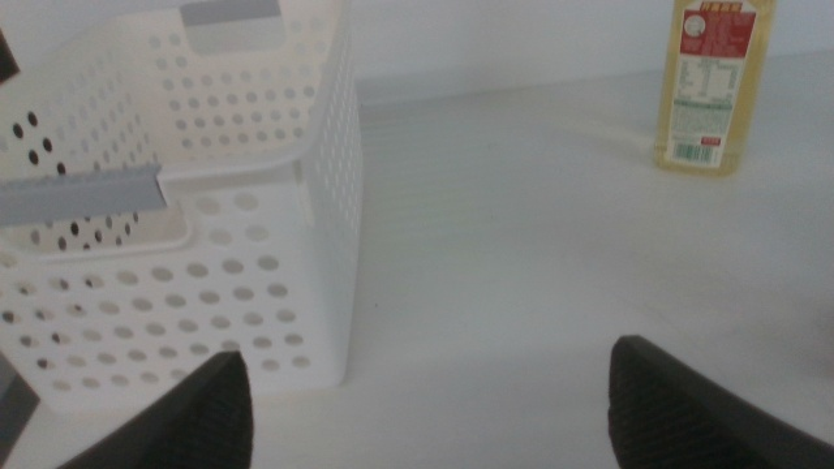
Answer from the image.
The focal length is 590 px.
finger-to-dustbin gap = 13.4 cm
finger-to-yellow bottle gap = 36.6 cm
